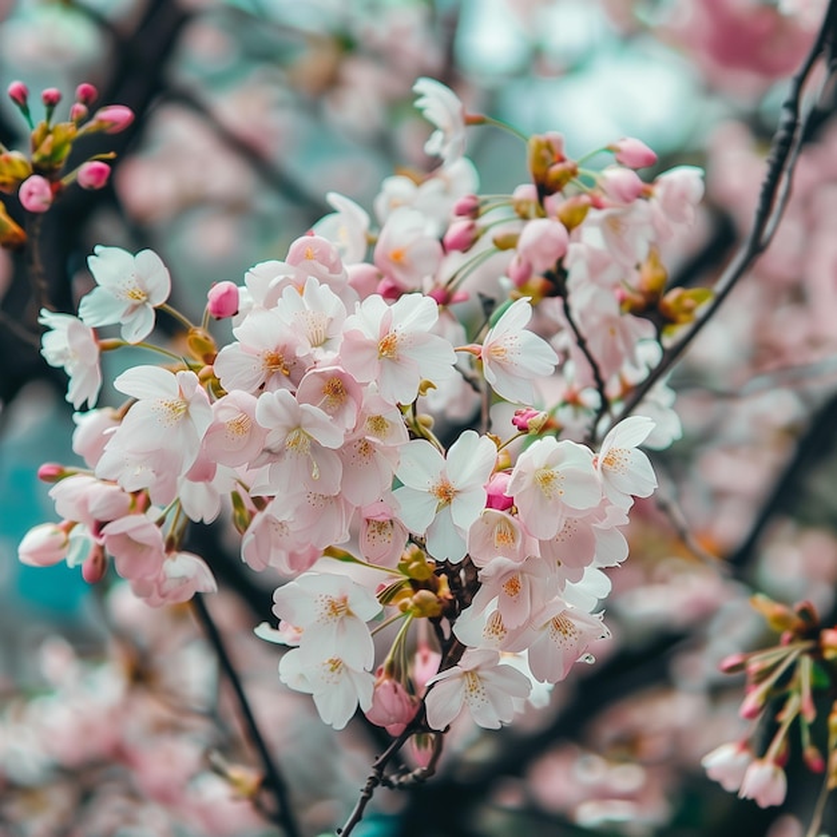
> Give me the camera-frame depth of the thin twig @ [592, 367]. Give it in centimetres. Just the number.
49
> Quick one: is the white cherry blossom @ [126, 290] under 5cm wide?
Yes.
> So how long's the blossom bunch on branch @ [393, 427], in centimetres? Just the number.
19
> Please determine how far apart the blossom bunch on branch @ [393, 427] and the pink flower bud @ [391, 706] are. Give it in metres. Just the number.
0.08
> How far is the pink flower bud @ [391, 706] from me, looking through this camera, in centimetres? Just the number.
39
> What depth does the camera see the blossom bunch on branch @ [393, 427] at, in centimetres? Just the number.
37
